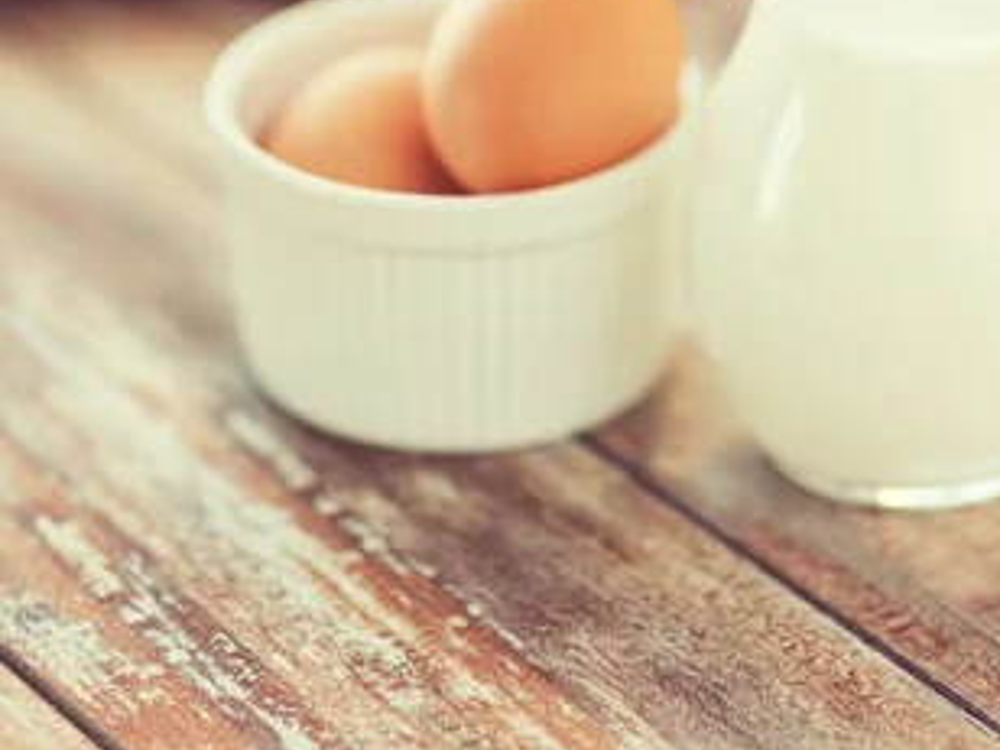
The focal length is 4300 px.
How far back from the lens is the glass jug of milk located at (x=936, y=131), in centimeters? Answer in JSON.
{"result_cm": 74.5}
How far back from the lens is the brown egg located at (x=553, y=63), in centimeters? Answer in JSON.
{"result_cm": 76.8}
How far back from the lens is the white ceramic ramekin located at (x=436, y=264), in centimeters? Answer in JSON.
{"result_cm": 78.0}
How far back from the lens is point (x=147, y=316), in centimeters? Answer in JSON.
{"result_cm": 84.1}
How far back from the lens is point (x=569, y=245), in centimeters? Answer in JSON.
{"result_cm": 78.4}
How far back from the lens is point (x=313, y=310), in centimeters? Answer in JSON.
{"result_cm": 79.3}
